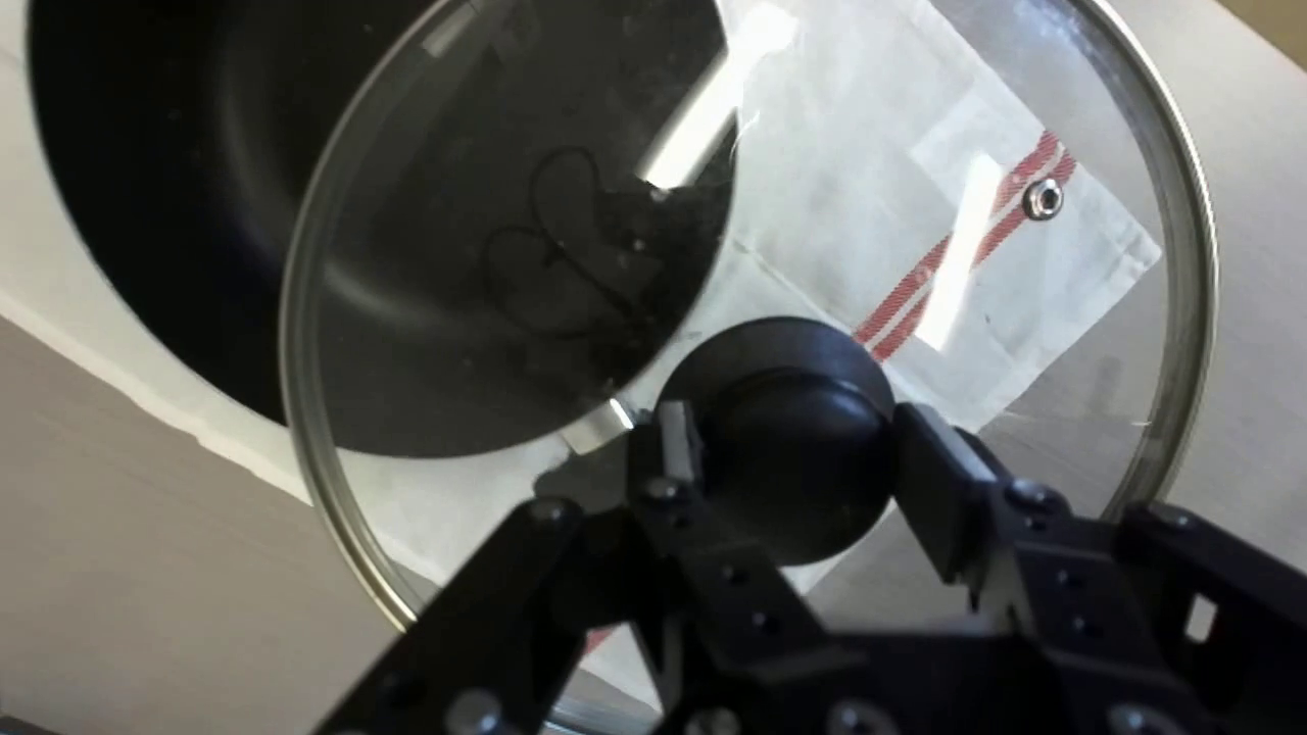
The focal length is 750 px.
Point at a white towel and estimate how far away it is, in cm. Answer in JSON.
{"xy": [882, 118], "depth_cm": 35.8}
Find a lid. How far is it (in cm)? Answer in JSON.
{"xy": [492, 202], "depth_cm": 20.3}
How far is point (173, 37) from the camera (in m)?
0.312
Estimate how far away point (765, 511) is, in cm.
16.3
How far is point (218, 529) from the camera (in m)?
0.449
